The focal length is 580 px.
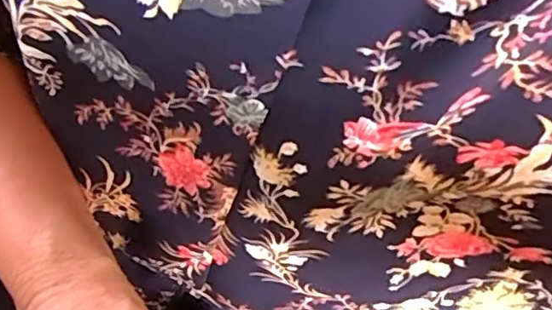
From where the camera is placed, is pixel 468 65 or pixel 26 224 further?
pixel 26 224

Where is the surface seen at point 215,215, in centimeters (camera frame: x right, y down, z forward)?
(-2.2, 2.1, 19.9)

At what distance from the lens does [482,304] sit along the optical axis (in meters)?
0.214

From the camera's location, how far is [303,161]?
6.78 inches

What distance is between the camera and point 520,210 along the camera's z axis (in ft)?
0.569

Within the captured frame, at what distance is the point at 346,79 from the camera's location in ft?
0.515

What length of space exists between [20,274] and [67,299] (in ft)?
0.073

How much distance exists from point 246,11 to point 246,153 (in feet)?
0.152

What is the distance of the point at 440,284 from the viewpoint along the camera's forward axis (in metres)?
0.210

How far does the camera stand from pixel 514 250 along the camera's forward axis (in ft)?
0.631

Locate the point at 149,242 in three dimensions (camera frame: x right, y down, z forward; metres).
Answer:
(-0.051, 0.035, 0.224)

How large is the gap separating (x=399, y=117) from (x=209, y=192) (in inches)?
2.88

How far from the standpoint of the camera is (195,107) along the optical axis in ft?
0.609

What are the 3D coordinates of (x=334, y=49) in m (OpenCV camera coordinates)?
(0.013, -0.026, 0.154)

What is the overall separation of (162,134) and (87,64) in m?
0.035

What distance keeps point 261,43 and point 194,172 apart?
0.058 m

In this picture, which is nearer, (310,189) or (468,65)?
(468,65)

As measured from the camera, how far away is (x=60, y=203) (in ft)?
0.625

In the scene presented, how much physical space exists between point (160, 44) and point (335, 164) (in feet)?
0.201

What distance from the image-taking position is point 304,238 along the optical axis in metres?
0.191
